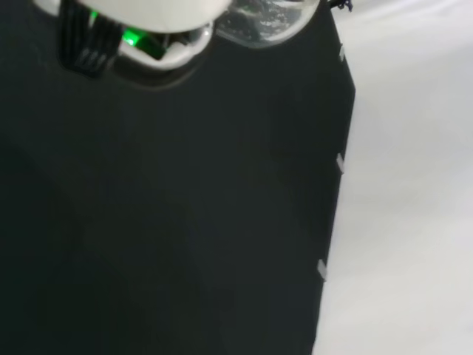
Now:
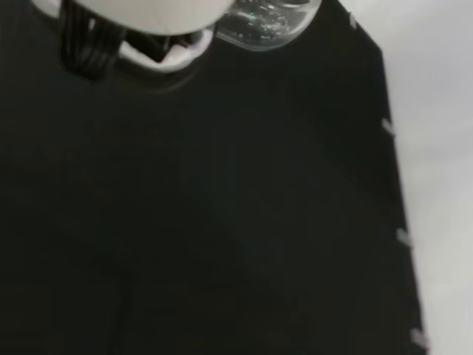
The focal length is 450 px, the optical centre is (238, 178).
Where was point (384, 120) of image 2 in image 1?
[339, 156]
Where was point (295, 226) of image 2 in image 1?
[239, 229]
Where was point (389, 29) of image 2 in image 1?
[368, 74]
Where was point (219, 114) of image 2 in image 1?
[207, 94]
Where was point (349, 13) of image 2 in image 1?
[341, 44]
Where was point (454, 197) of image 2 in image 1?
[377, 247]
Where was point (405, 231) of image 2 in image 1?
[324, 264]
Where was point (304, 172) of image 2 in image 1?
[262, 179]
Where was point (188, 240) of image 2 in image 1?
[142, 210]
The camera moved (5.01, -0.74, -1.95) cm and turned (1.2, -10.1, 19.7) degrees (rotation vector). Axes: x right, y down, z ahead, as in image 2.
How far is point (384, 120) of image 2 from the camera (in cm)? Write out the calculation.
In image 1: (339, 156)
Lens distortion: small
Corrected for the turn = (339, 156) rotated by (-1.2, 10.1, -19.7) degrees = (412, 116)
Disparity in x = 412 - 384 = 28 px
Pixels from centre = 412 - 238 = 174 px
Depth = (focal length · move right - pixels from centre · move ahead) / disparity = (450 · 5.01 - 174 · (-1.95)) / 28 = (2254.5 - (-339.3)) / 28 = 2593.8 / 28 = 92.6 cm
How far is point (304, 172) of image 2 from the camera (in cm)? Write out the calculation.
In image 1: (262, 179)
Lens distortion: small
Corrected for the turn = (262, 179) rotated by (-1.2, 10.1, -19.7) degrees = (342, 166)
Disparity in x = 342 - 304 = 38 px
Pixels from centre = 342 - 238 = 104 px
Depth = (focal length · move right - pixels from centre · move ahead) / disparity = (450 · 5.01 - 104 · (-1.95)) / 38 = (2254.5 - (-202.8)) / 38 = 2457.3 / 38 = 64.7 cm
